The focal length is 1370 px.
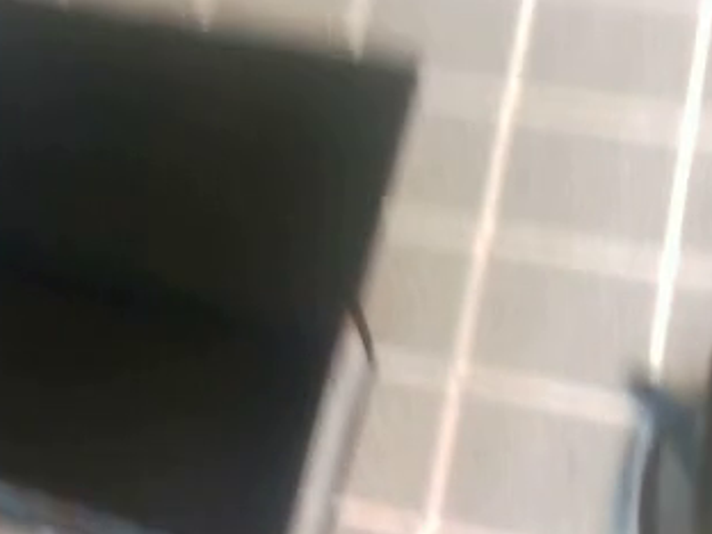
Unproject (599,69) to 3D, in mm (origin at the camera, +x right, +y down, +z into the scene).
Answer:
(69, -56, 393)

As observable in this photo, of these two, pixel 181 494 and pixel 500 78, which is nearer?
pixel 181 494

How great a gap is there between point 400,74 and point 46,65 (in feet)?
0.318

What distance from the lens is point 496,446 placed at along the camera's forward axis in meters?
0.363

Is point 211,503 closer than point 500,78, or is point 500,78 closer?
point 211,503

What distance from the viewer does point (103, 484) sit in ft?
1.094

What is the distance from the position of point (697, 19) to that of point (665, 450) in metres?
0.124

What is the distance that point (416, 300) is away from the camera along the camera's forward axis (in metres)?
0.378

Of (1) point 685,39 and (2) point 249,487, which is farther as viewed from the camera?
(1) point 685,39

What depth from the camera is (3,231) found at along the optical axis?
353 millimetres

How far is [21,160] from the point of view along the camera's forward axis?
1.174ft

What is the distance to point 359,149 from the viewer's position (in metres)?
0.344

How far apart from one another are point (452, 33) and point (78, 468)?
0.545 feet

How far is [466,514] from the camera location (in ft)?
1.174

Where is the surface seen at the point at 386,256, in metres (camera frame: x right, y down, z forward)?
(0.009, -0.003, 0.383)

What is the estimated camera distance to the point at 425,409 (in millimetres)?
368

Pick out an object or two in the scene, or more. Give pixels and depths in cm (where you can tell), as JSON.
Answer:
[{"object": "case", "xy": [67, 272], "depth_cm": 34.9}, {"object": "glasses", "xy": [656, 523]}]

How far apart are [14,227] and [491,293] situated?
0.129 metres
